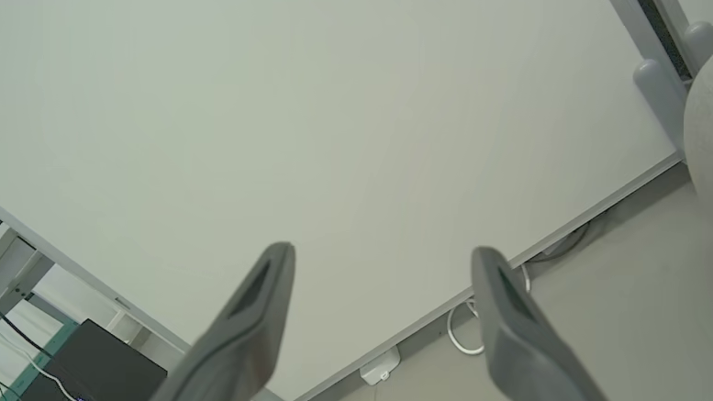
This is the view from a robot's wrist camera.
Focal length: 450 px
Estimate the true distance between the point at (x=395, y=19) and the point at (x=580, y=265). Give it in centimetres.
It comes to 53.1 cm.
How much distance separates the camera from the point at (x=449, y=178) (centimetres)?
It's roughly 75.0 cm from the lens.
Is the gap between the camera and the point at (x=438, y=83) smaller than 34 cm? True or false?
False
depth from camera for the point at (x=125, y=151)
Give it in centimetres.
Approximately 77.2 cm.
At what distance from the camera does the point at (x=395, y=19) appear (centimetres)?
It's about 65.0 cm away.
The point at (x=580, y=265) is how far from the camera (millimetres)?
Somewhere near 786 mm.
